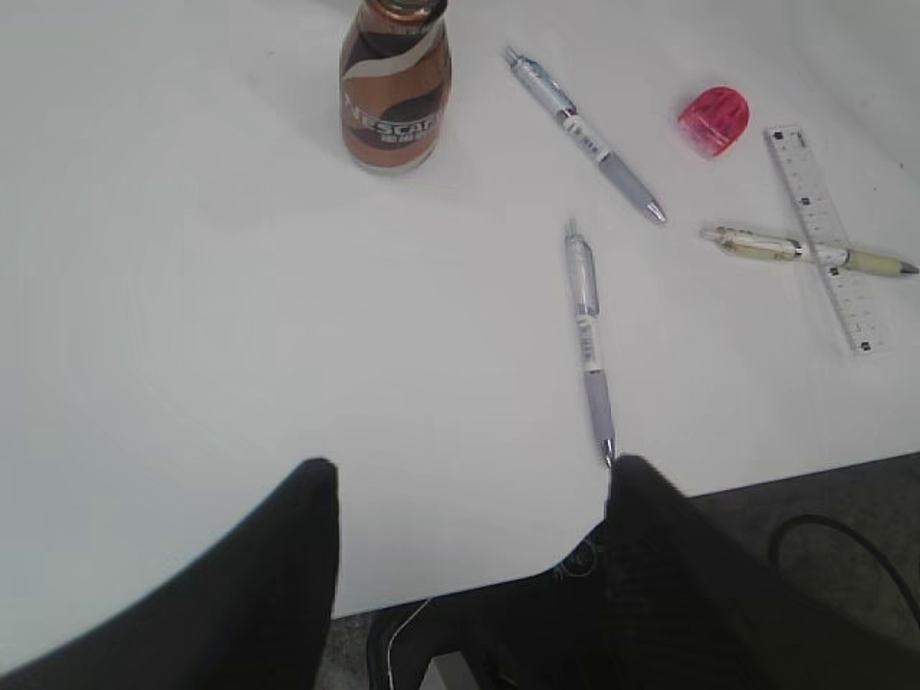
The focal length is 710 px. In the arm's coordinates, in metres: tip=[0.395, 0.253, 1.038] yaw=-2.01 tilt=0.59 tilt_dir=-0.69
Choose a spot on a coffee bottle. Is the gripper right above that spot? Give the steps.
Coffee bottle: pixel (394, 68)
Spot straight below the gripper: (383, 480)
Error right in the picture: about -0.006 m
Error up in the picture: about 0.186 m
Picture right, in the arm's axes = (cos(yaw), sin(yaw)) = (cos(-2.01), sin(-2.01)) = (-0.425, -0.905)
Picture up, in the arm's axes = (-sin(yaw), cos(yaw)) = (0.905, -0.425)
Move = error right * picture right + error up * picture up = -0.006 * (-0.425, -0.905) + 0.186 * (0.905, -0.425) = (0.171, -0.074) m
Goal = tip + move = (0.395, 0.253) + (0.171, -0.074) = (0.566, 0.179) m
Length of the move = sqrt(0.171^2 + (-0.074)^2) = 0.186 m
Lined up (within 0.02 m)? 0.186 >= 0.02, so no
